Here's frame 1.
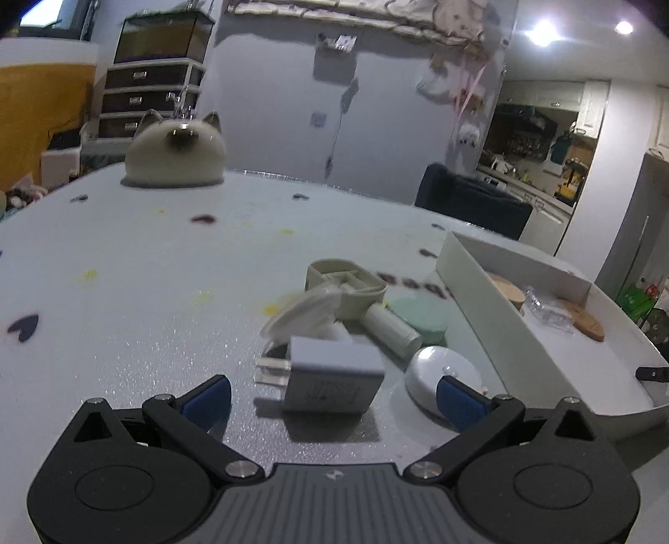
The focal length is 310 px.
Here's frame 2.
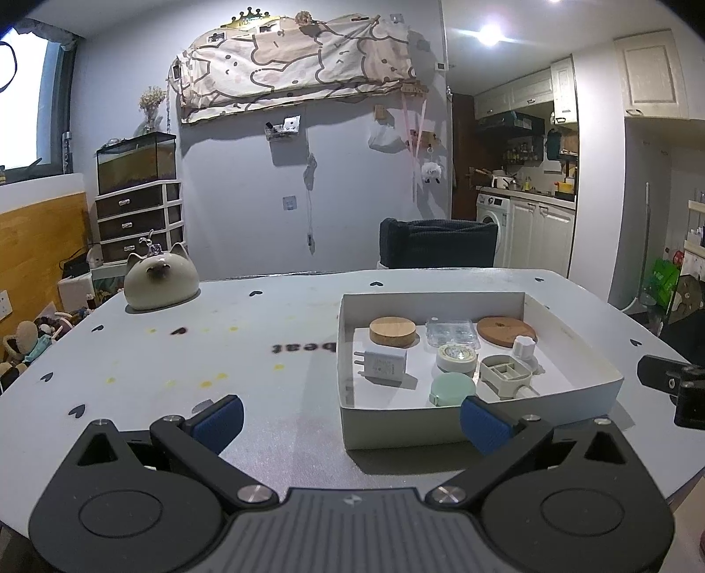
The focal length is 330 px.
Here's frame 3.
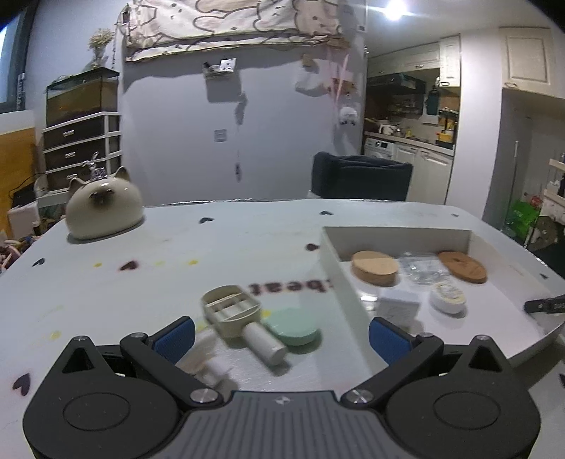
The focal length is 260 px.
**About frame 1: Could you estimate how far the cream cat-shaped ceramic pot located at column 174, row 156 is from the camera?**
38.1 cm

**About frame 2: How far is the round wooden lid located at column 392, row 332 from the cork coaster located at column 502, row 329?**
17.5 cm

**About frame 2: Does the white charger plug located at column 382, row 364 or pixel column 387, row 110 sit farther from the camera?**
pixel column 387, row 110

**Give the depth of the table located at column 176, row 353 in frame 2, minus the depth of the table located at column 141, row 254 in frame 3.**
6.9 cm

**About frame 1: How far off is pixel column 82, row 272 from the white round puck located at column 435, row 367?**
28.2 cm

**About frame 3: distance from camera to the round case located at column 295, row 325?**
24.6 cm

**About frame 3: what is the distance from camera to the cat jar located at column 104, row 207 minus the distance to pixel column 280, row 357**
18.8 cm

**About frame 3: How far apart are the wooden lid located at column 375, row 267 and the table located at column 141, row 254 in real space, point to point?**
35.0 cm

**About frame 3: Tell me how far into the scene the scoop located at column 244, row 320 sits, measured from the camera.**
23.8 cm

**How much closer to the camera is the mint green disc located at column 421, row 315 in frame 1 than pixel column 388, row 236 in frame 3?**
14.7 cm

